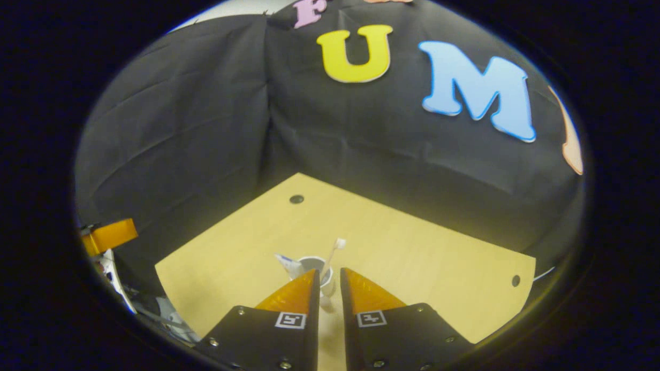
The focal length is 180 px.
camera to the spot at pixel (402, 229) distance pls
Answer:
about 48.9 cm
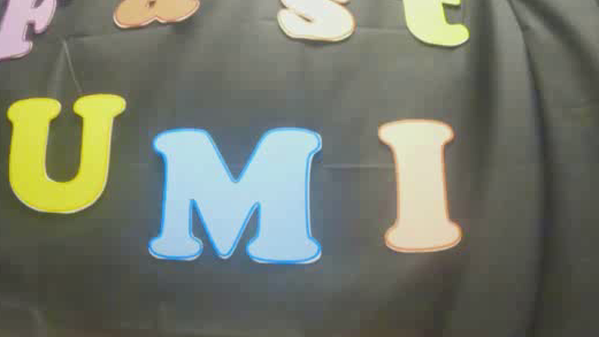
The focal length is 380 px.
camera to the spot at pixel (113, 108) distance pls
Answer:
about 76.3 cm
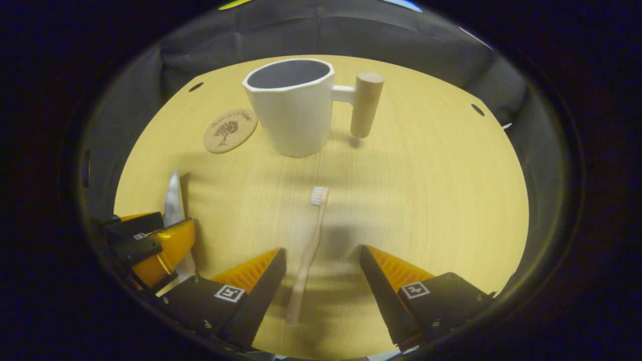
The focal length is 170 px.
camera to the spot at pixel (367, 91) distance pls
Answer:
about 10.4 cm
